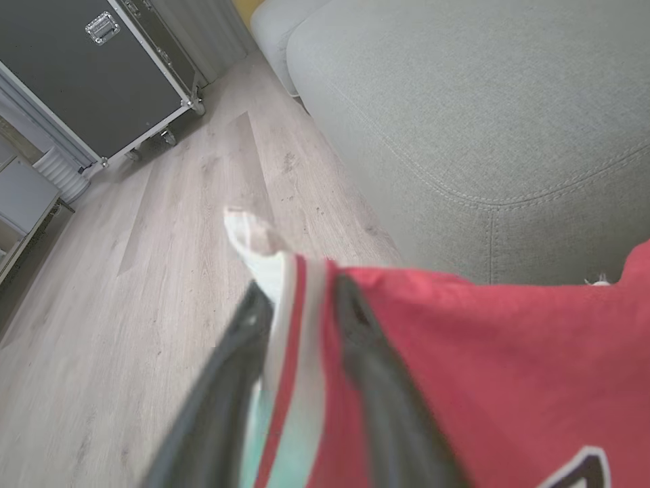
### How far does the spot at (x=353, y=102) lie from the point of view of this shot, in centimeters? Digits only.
56.4

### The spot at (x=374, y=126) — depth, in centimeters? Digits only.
48.6

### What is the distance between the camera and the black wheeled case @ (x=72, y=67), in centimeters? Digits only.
167.7

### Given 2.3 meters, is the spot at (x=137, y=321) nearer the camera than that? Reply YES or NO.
YES

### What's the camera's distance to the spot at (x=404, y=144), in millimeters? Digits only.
419

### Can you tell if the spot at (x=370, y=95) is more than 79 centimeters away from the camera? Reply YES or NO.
NO

